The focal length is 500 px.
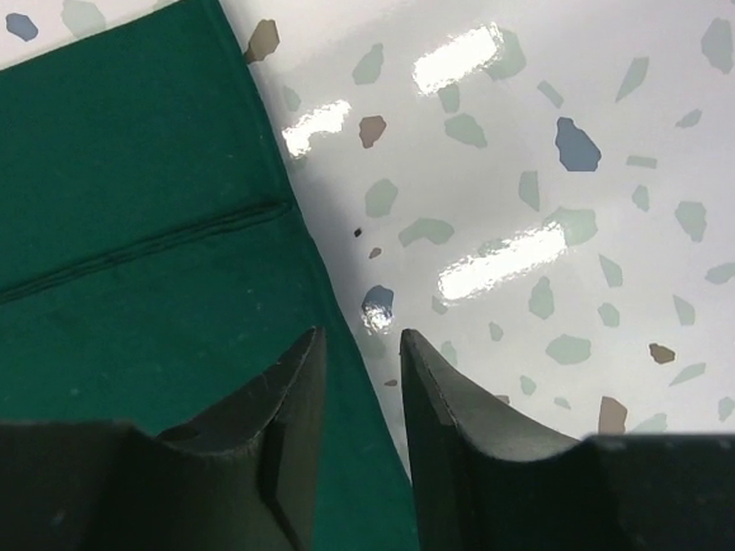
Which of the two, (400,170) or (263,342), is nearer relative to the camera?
(400,170)

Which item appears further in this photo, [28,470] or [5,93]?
[5,93]

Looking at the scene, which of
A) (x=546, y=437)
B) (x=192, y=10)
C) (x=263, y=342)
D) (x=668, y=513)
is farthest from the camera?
(x=263, y=342)

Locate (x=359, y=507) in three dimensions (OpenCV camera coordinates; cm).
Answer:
(-0.3, 10.4, 22.2)

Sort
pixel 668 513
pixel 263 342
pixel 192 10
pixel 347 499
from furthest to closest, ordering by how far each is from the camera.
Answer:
pixel 347 499 > pixel 263 342 > pixel 192 10 > pixel 668 513

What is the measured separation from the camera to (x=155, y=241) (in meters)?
0.181

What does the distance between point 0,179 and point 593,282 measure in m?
0.218

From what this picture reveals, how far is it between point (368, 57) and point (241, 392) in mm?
117

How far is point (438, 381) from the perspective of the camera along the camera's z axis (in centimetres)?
10.0

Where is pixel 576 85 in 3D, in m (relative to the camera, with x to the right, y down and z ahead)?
(0.069, -0.063, 0.165)

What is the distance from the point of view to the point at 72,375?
20.0cm

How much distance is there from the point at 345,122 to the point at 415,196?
0.035 m

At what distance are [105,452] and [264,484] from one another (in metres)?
0.035

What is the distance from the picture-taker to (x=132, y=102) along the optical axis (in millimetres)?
166

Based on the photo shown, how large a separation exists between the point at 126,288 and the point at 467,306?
5.09 inches

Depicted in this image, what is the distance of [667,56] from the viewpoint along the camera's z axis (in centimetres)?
16.2

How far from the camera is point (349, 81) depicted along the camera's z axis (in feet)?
0.540

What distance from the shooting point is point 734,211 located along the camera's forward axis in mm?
179

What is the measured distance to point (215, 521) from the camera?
0.177 ft

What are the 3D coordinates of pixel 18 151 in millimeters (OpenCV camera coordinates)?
(-121, -43, 171)

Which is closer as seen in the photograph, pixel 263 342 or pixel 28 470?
pixel 28 470

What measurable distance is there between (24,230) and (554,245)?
193 mm

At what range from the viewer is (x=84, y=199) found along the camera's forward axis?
176 millimetres
